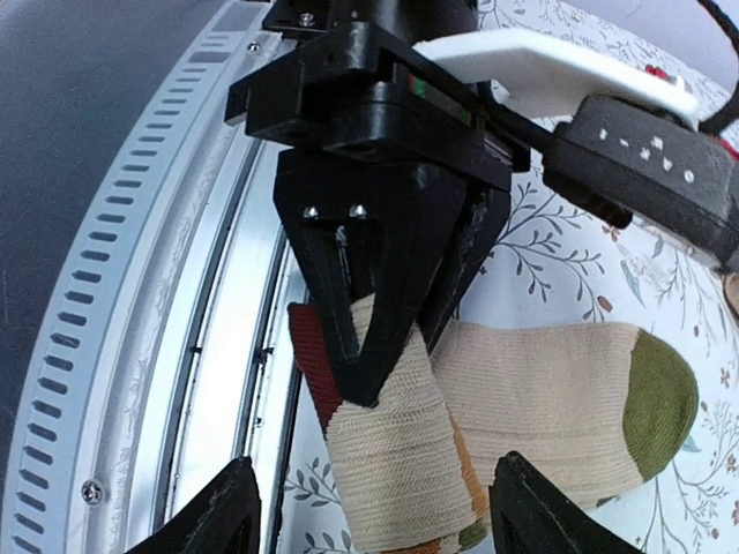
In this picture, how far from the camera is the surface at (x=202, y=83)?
roughly 8.6 inches
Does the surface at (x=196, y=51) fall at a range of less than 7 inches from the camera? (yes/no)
no
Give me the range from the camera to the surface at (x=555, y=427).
roughly 5.9 inches
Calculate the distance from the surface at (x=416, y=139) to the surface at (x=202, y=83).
roughly 7.9 inches
